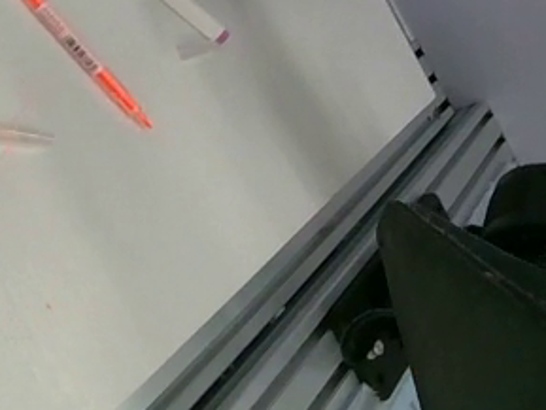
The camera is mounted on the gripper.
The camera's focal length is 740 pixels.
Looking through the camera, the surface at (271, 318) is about 19 in away.
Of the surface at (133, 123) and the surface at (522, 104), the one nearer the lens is the surface at (133, 123).
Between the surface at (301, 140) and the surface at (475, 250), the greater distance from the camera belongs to the surface at (301, 140).
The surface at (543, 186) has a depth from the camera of 19 in.
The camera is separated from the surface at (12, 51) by 14 in.
